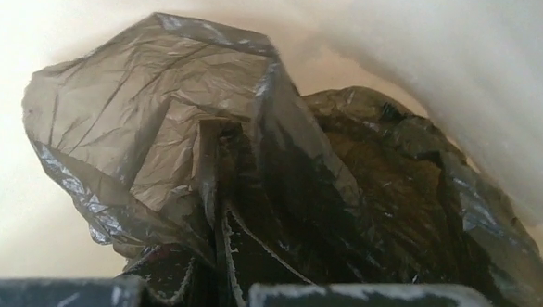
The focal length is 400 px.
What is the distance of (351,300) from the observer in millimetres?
34

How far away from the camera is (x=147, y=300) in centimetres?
3.7

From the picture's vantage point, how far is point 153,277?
74 millimetres

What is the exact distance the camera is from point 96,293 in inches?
1.24

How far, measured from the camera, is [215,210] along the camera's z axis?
0.402 ft

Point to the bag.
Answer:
[139, 125]

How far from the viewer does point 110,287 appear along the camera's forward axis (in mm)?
32

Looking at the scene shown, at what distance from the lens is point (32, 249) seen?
286 mm
